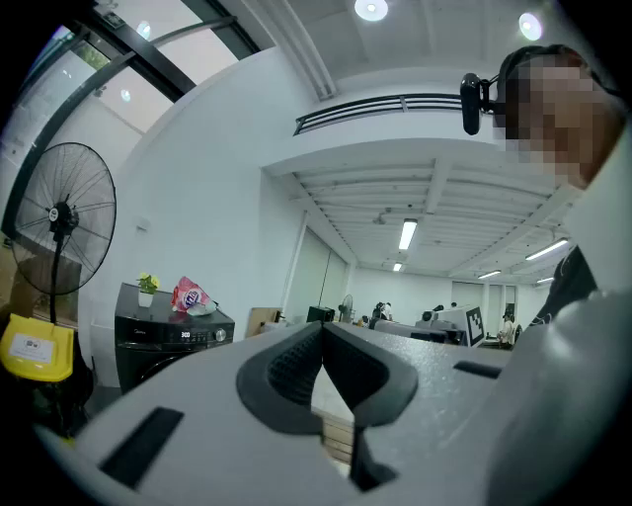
Prompt: What's the range from the camera to point (281, 210)?
Response: about 2.13 metres

Prompt: what depth is point (227, 249) at
Response: about 1.42 metres

Prompt: What's the z-distance of point (330, 180) from the camera?
Response: about 2.09 metres

Prompt: Distance of point (275, 143) from the lens?
Response: about 1.76 metres

Prompt: How far away does point (301, 236) sit from the point where this was shot?
Response: about 2.61 metres

Prompt: what is distance between point (316, 173) and point (330, 180)
Response: about 0.23 metres

